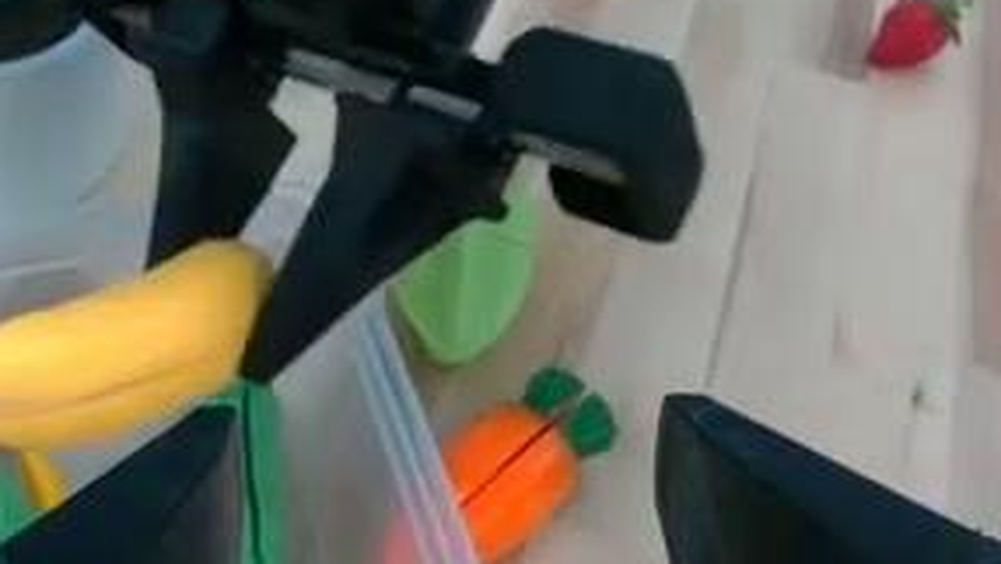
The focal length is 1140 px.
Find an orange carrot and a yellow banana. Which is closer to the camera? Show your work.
Orange carrot: pixel (502, 474), depth ≈ 34.6 cm
Yellow banana: pixel (92, 352), depth ≈ 25.0 cm
Depths: 25.0 < 34.6
Answer: yellow banana
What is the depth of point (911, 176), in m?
0.50
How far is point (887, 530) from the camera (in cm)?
7.5
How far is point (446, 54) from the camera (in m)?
0.28
